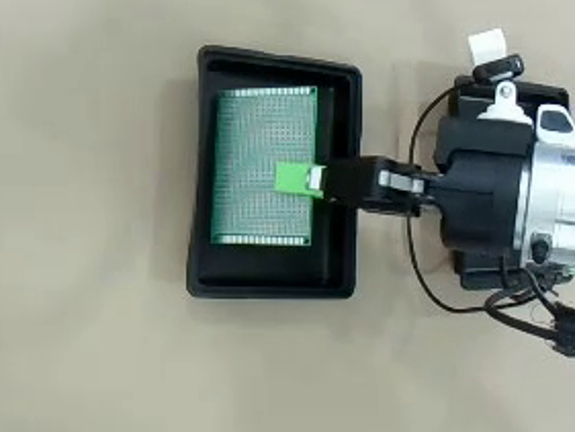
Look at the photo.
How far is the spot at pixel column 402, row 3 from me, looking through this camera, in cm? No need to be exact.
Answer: 65 cm
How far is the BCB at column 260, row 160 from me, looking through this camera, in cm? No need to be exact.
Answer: 59 cm
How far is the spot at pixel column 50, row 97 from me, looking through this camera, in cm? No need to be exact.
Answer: 53 cm
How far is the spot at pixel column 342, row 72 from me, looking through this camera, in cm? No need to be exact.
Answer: 59 cm
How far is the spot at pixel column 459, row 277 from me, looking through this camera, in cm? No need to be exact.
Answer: 63 cm
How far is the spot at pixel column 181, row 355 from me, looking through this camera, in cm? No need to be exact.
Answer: 57 cm
